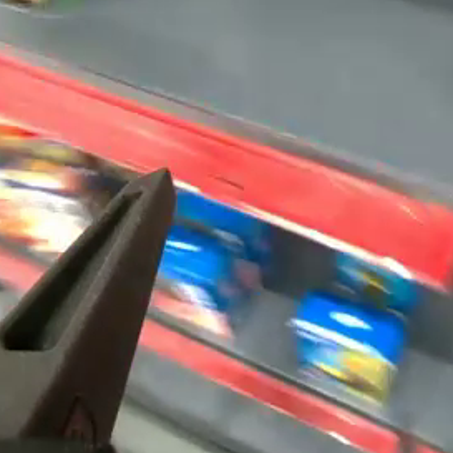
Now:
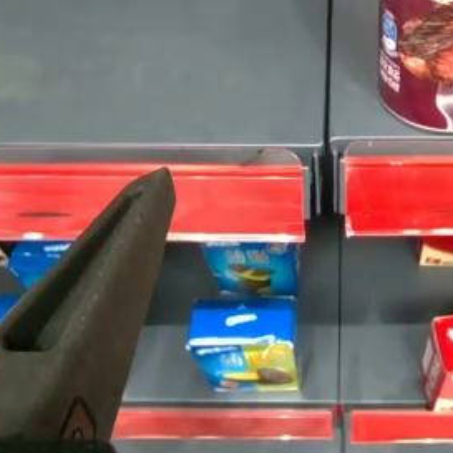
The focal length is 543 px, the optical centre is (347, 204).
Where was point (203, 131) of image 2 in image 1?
[385, 155]
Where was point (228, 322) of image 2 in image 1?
[332, 315]
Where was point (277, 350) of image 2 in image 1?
[372, 363]
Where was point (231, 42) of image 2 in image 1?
[437, 75]
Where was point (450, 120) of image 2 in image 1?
out of view
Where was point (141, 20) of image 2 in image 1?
[362, 31]
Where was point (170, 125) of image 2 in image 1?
[357, 139]
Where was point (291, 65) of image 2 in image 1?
out of view
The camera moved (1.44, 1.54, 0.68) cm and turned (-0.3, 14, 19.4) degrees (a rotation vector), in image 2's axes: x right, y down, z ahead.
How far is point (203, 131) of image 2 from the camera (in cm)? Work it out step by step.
Match in image 1: (385, 155)
Lens distortion: small
Without the rotation = (385, 155) rotated by (0.3, -14, -19.4) degrees = (234, 164)
Disparity in y = 164 − 131 = 33 px
Pixels from centre = 164 − 204 = -40 px
Depth = (focal length × move down − pixels from centre × move ahead) ÷ disparity = (543 × 1.54 − (-40) × 0.68) ÷ 33 = (836.22 − (-27.2)) ÷ 33 = 863.42 ÷ 33 = 26.2 cm
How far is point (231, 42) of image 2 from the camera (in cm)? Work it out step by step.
Match in image 1: (437, 75)
Lens distortion: small
Without the rotation = (437, 75) rotated by (0.3, -14, -19.4) degrees = (257, 72)
Disparity in y = 72 − 42 = 30 px
Pixels from centre = 72 − 204 = -132 px
Depth = (focal length × move down − pixels from centre × move ahead) ÷ disparity = (543 × 1.54 − (-132) × 0.68) ÷ 30 = (836.22 − (-89.76)) ÷ 30 = 925.98 ÷ 30 = 30.9 cm
